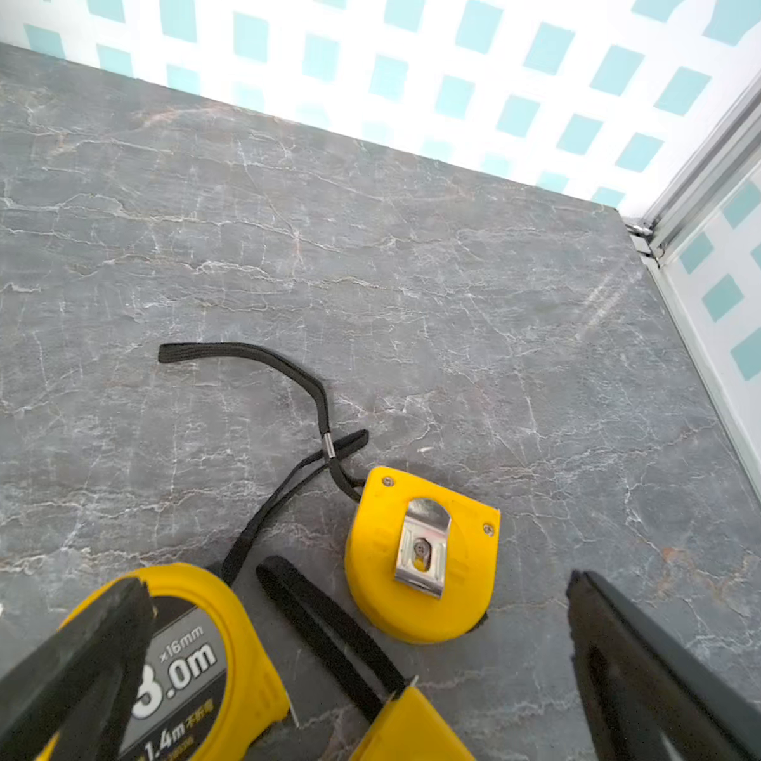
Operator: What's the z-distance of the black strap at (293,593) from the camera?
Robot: 0.162 m
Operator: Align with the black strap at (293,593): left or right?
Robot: left
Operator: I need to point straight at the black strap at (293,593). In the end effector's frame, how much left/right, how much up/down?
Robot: 0.024 m to the left and 0.056 m down
